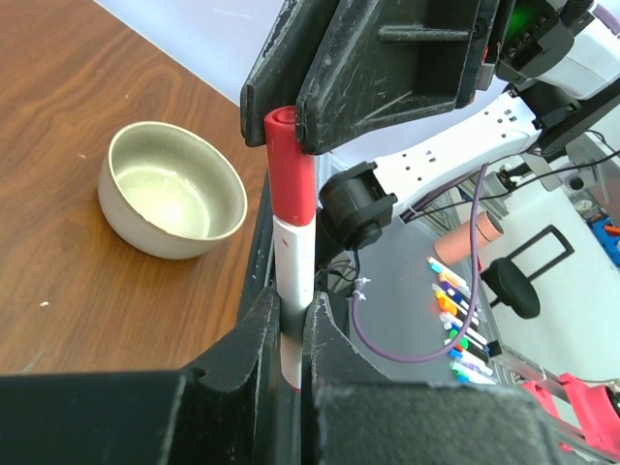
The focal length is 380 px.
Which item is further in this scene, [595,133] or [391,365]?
[595,133]

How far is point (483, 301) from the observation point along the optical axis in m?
0.88

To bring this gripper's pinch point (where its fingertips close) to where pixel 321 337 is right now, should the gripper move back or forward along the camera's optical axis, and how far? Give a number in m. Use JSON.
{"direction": "back", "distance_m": 0.054}

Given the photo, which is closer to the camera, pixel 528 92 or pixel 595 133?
pixel 528 92

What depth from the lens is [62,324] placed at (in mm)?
288

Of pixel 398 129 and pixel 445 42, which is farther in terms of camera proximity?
pixel 398 129

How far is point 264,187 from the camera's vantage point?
566 millimetres

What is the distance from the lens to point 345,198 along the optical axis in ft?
1.43

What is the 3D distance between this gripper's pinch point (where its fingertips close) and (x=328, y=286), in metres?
0.38

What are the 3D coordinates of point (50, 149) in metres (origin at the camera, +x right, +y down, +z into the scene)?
(-0.256, -0.083, 0.360)

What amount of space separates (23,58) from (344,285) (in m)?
0.46

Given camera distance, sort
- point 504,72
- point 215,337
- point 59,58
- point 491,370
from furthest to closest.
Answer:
point 491,370 → point 59,58 → point 215,337 → point 504,72

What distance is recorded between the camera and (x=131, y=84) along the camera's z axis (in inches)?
19.18

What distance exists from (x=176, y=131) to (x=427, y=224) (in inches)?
25.72

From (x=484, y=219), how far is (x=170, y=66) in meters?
0.65

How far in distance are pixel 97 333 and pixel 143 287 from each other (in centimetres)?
5.9

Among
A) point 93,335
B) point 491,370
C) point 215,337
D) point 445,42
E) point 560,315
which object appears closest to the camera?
point 445,42

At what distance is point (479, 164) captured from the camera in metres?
0.45

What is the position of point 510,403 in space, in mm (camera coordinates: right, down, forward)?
(17, 14, 32)

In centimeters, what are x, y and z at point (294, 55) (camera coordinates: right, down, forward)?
(-0.5, -4.4, 9.2)

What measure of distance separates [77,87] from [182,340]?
1.026 feet

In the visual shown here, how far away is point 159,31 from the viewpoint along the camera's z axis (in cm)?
61.2

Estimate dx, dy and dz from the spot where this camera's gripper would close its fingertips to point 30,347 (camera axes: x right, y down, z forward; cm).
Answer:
(-19.6, 5.5, 11.9)

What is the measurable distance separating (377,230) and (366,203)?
1.33 inches

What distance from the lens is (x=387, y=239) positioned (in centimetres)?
71.6

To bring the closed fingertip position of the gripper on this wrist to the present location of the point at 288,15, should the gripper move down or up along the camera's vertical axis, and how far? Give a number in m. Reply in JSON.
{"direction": "up", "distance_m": 0.078}

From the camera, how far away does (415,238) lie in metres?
0.81
